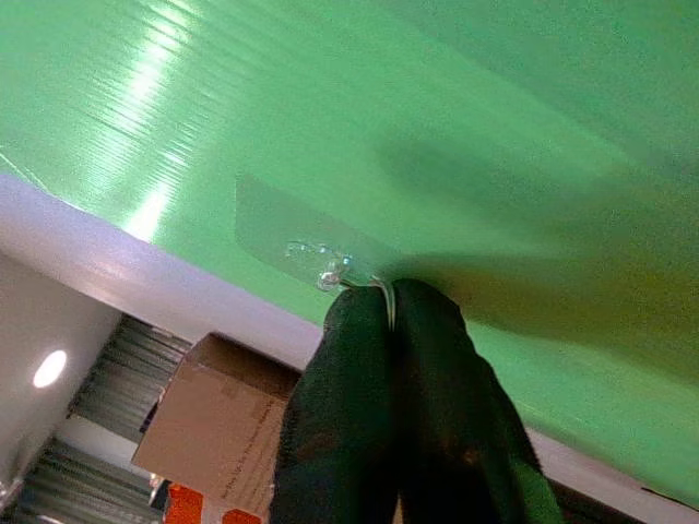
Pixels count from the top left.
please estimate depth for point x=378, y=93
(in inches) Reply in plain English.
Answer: The camera is separated from point x=378, y=93 by 2.3 inches.
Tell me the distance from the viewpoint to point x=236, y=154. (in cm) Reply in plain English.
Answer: Point x=236, y=154 is at a depth of 7.8 centimetres.
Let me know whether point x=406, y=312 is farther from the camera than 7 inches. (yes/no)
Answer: no
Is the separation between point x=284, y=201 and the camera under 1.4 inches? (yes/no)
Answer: no
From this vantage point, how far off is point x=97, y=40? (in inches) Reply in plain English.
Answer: Point x=97, y=40 appears at a camera distance of 2.6 inches.
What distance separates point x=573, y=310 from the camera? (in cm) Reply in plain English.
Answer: The depth of point x=573, y=310 is 8.2 centimetres.
